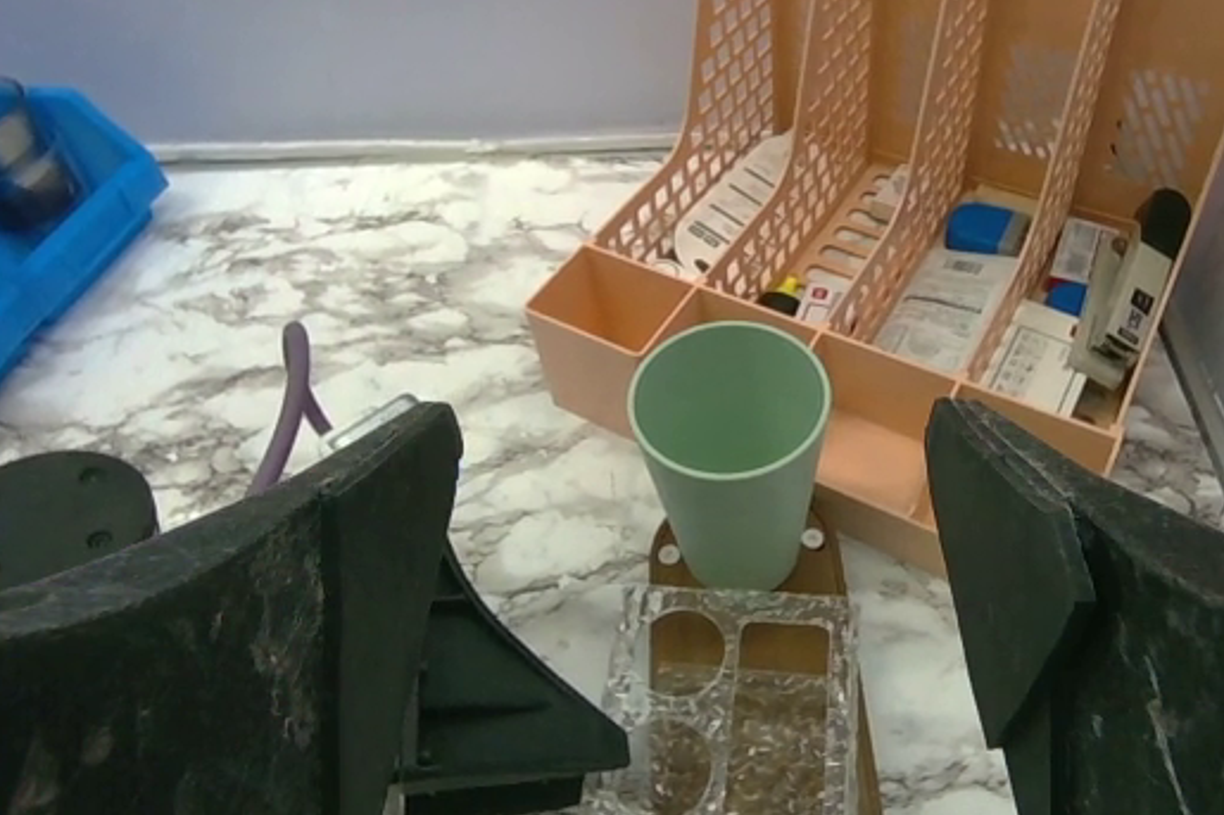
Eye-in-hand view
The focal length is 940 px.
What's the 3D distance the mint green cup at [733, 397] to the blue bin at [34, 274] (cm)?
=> 52.3
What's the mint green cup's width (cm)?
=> 8.0
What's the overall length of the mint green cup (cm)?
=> 12.6
